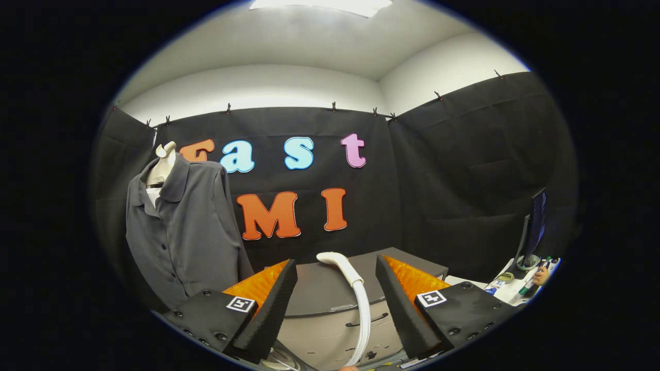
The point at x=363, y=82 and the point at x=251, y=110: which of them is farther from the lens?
The point at x=363, y=82.
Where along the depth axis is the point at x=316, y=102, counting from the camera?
138 cm.
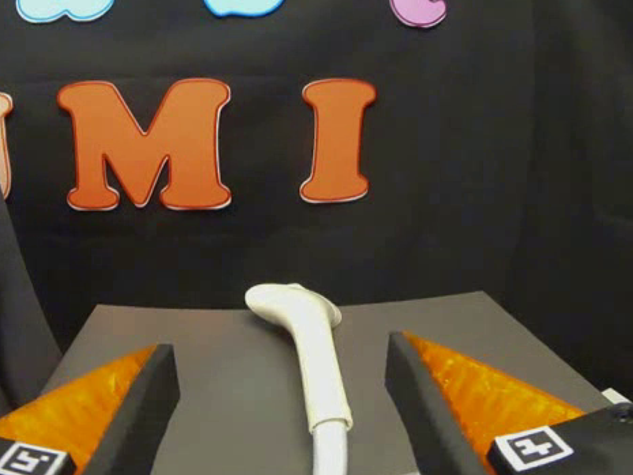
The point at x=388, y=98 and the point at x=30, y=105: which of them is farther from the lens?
The point at x=388, y=98.
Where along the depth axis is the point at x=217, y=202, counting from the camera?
104 cm.
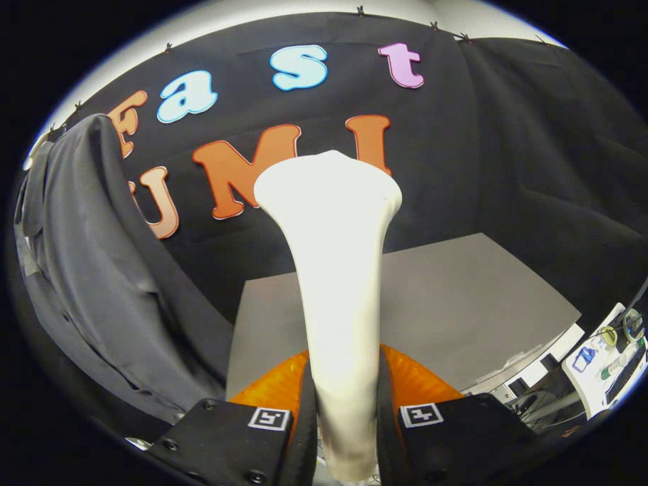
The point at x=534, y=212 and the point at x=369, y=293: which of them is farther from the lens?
The point at x=534, y=212.
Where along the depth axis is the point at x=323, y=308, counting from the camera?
10 cm.
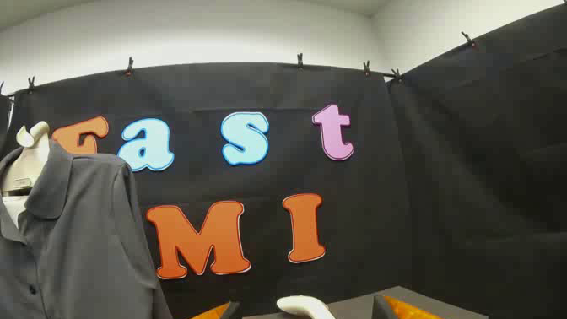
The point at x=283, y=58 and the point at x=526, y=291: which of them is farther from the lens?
The point at x=283, y=58.
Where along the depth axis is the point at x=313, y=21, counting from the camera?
175 cm.
